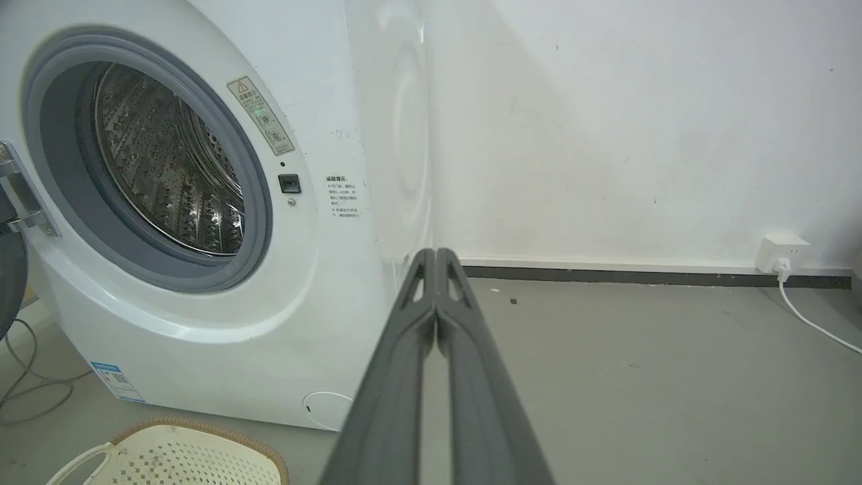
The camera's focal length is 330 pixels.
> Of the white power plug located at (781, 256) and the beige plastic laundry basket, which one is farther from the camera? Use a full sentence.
Between the white power plug located at (781, 256) and the beige plastic laundry basket, the one that lies farther from the camera is the white power plug.
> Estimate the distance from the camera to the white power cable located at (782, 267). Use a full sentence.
The z-distance from the camera to the white power cable located at (782, 267) is 79.5 centimetres.
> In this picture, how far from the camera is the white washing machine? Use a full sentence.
Judging by eye, the white washing machine is 69.1 centimetres from the camera.
